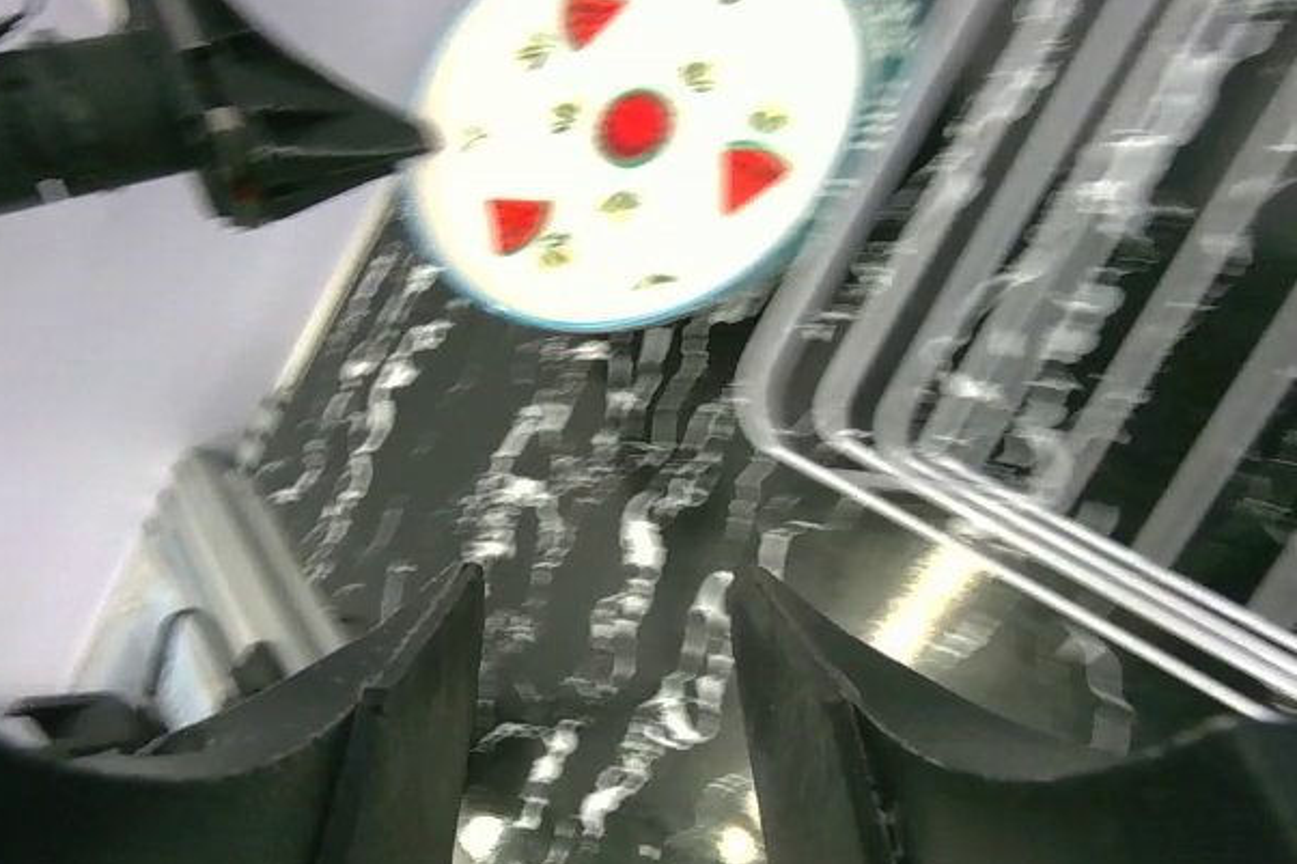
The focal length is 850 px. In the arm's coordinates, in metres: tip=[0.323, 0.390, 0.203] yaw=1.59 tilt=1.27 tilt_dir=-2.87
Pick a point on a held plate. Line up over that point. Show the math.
Held plate: pixel (638, 130)
Where the gripper would land: (952, 655)
Error right in the image ≈ -0.102 m
Error up in the image ≈ 0.247 m
Image right, in the arm's axes = (cos(yaw), sin(yaw)) = (cos(1.59), sin(1.59)) = (-0.019, 1.000)
Image up, in the arm's axes = (-sin(yaw), cos(yaw)) = (-1.000, -0.019)
Move = error right × image right + error up × image up = -0.102 × (-0.019, 1.000) + 0.247 × (-1.000, -0.019) = (-0.245, -0.107) m
Goal = tip + move = (0.323, 0.390) + (-0.245, -0.107) = (0.078, 0.283) m
Length of the move = √((-0.245)² + (-0.107)²) = 0.267 m
Lined up already (within 0.02 m)? 0.267 ≥ 0.02, so no
